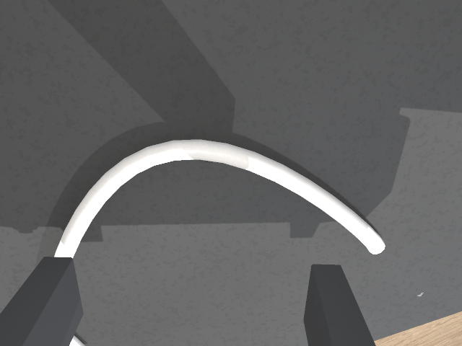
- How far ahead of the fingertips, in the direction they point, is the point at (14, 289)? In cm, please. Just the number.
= 2.9
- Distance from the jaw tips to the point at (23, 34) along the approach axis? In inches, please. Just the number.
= 0.9
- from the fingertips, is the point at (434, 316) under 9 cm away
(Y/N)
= N
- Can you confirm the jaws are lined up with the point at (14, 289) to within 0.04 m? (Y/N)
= N
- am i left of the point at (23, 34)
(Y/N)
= N
